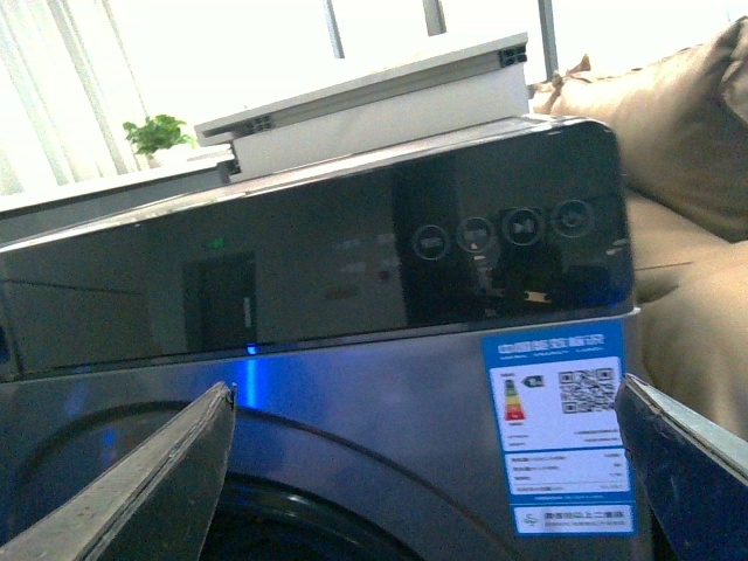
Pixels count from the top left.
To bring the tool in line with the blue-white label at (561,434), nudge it right.
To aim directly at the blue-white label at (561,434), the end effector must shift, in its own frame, down.
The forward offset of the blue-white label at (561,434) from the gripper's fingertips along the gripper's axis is 0.102 metres.
